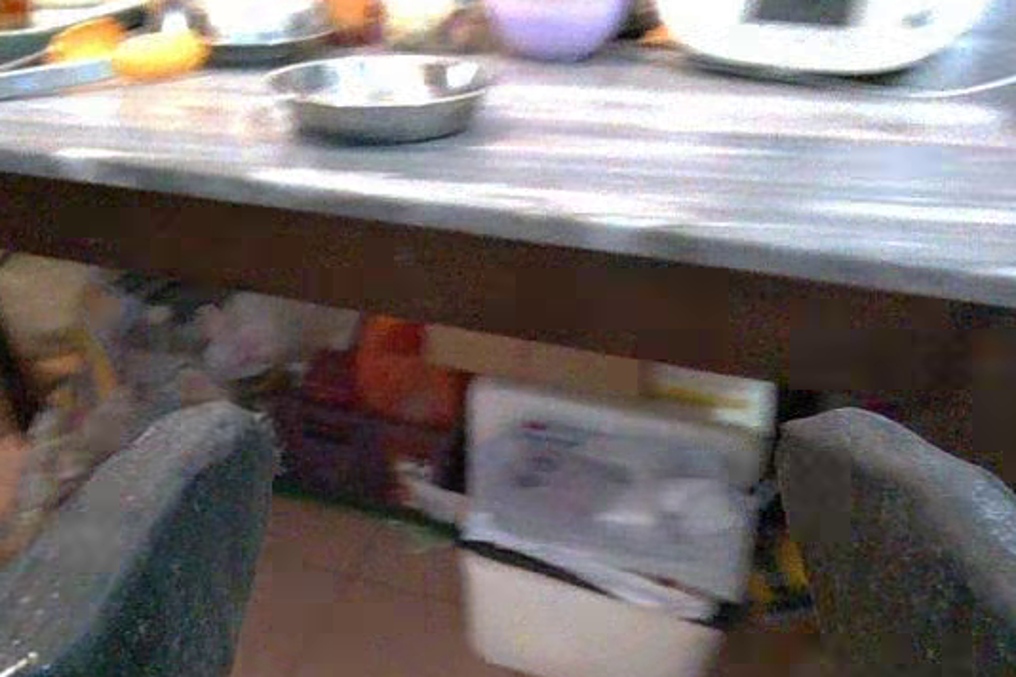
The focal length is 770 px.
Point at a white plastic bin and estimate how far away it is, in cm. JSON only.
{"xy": [537, 624], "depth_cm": 92.0}
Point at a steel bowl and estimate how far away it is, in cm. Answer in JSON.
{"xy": [347, 111], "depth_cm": 47.6}
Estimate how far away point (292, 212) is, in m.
0.474
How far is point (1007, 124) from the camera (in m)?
0.573
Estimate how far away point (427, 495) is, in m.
1.188
